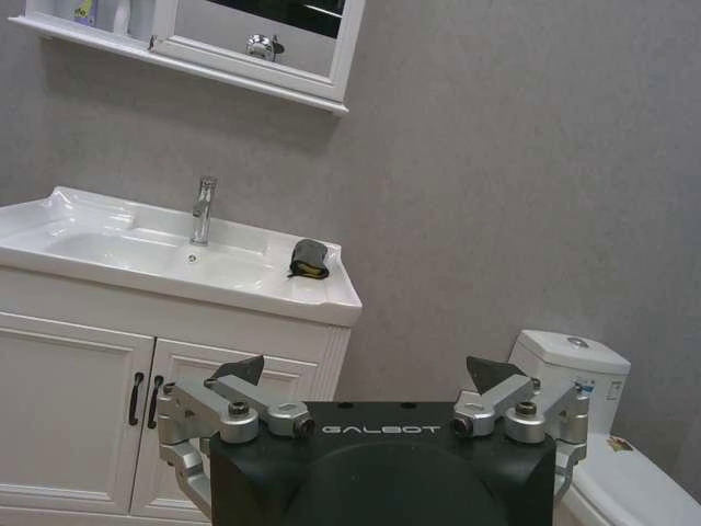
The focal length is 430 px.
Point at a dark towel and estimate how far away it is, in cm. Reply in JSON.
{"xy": [309, 258], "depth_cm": 114.3}
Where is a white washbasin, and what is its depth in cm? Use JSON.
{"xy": [111, 237], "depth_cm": 109.0}
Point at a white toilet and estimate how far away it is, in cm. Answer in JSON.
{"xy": [569, 361], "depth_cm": 128.8}
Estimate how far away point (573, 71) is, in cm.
123.6
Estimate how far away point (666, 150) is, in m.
1.33
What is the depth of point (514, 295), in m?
1.41
